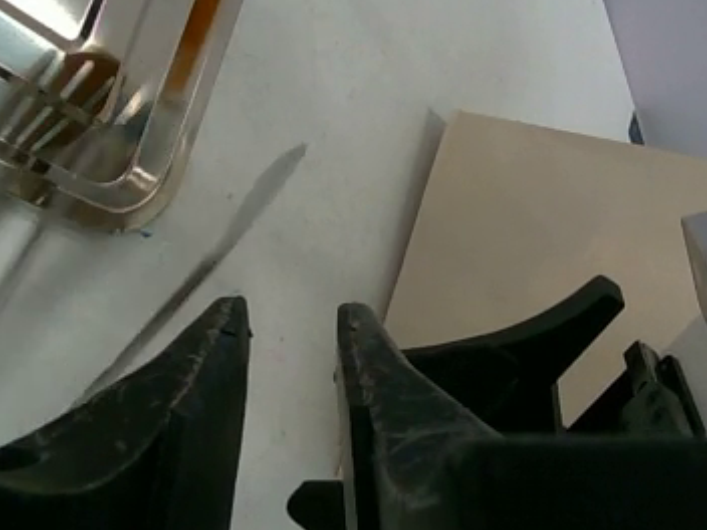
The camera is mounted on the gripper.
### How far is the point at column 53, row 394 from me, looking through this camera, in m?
around 0.329 m

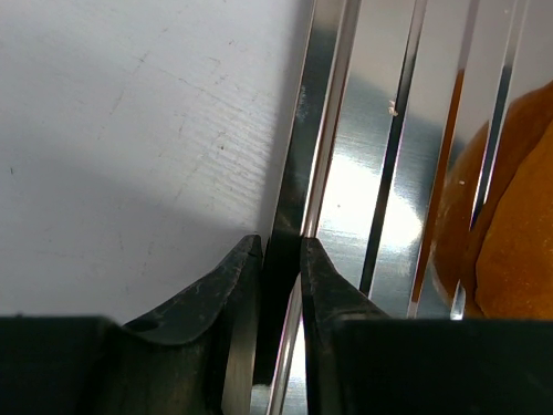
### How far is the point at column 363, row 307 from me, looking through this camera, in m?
around 0.086 m

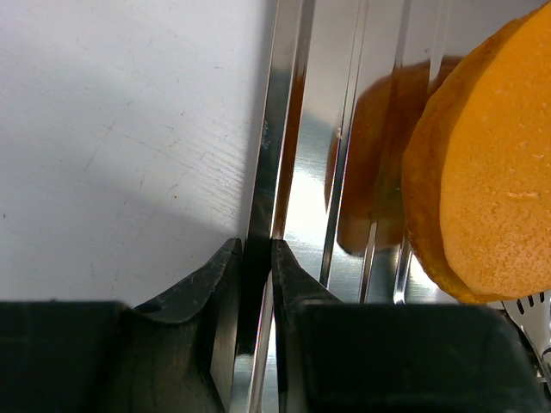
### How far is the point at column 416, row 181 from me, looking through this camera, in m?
around 0.127 m

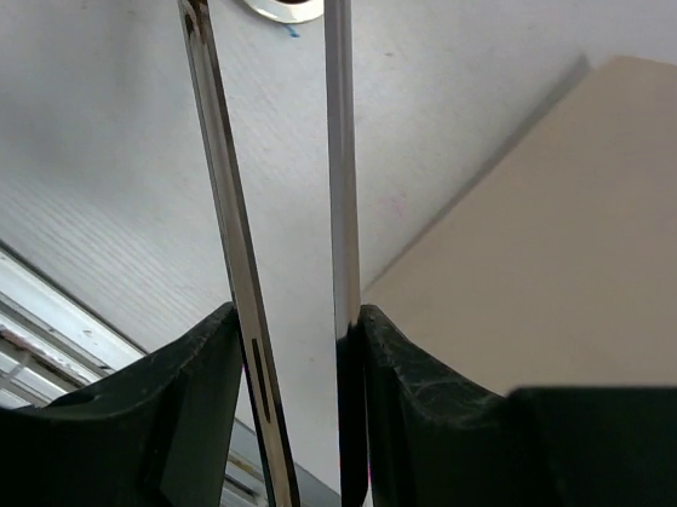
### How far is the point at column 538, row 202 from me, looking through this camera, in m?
around 0.316 m

